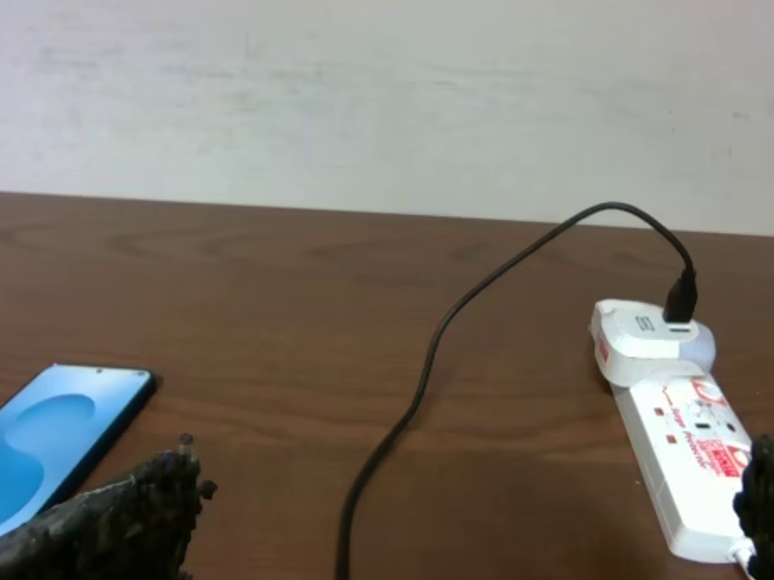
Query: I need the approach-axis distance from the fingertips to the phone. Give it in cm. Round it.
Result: 15
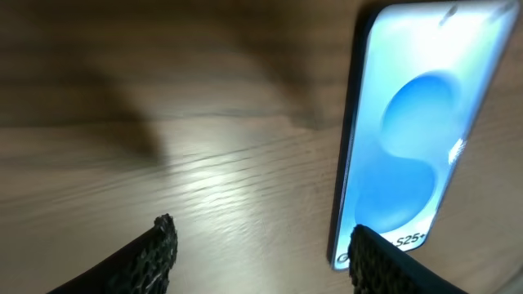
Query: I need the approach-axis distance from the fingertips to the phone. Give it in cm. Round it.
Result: 4
